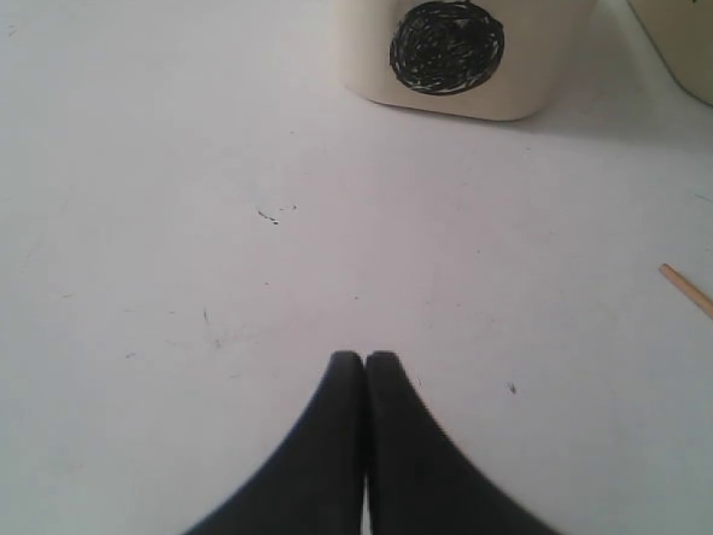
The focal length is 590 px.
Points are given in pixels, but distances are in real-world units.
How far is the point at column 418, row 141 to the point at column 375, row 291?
0.097m

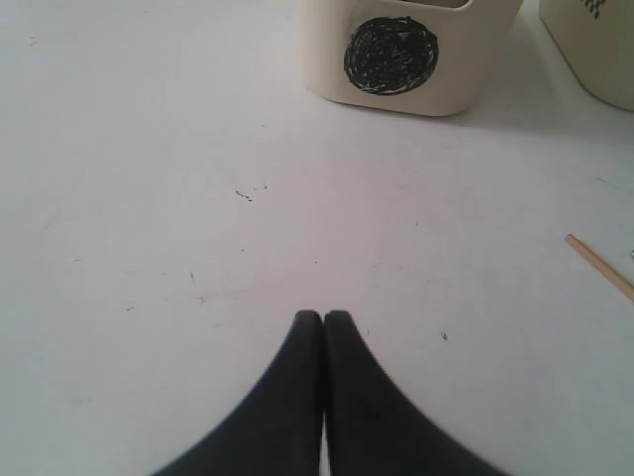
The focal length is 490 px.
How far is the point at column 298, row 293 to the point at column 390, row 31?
0.143m

